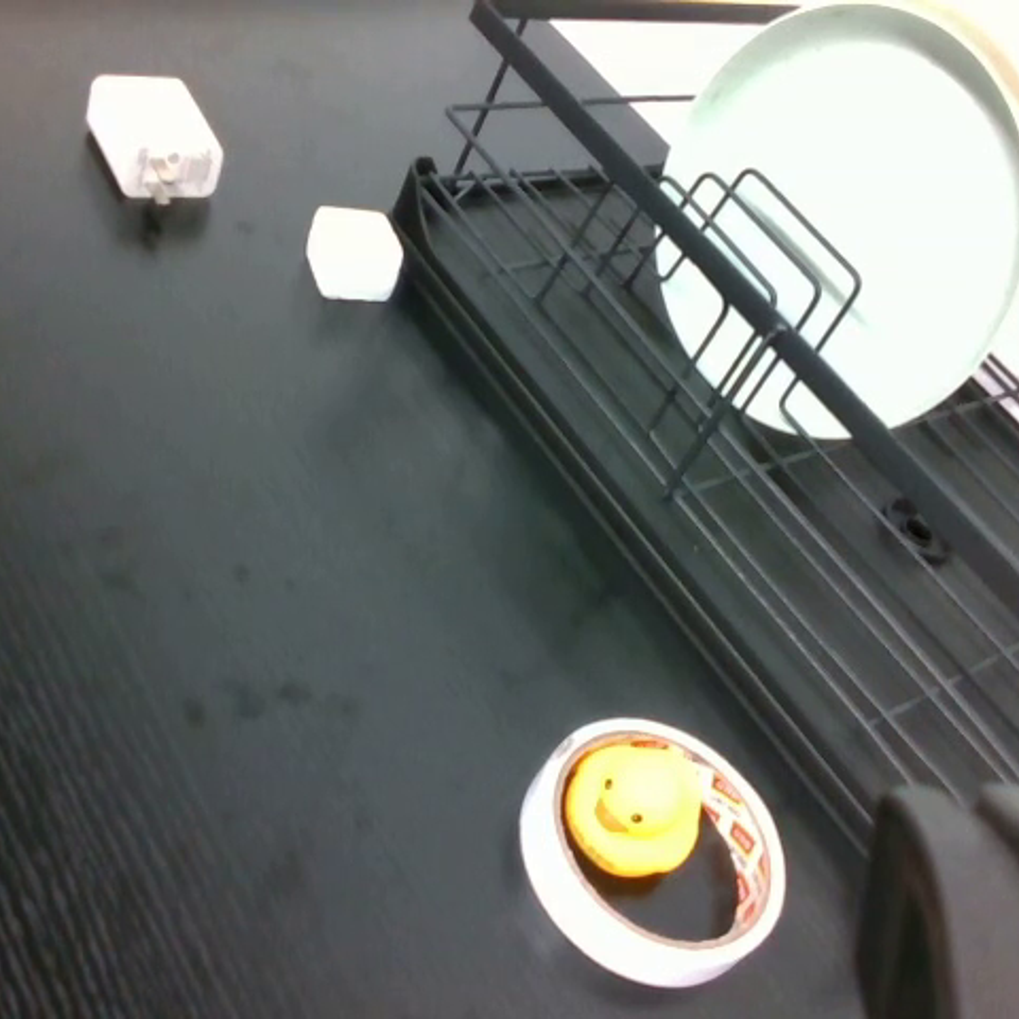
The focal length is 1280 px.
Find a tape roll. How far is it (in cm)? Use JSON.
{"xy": [642, 956], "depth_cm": 42.8}
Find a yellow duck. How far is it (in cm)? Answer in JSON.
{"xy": [633, 797], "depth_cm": 44.1}
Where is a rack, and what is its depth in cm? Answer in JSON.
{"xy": [911, 595], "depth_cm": 60.0}
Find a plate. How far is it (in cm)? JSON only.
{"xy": [865, 126], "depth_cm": 59.8}
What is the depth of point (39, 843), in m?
0.392
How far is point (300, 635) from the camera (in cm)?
47.3
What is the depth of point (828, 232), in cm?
62.1
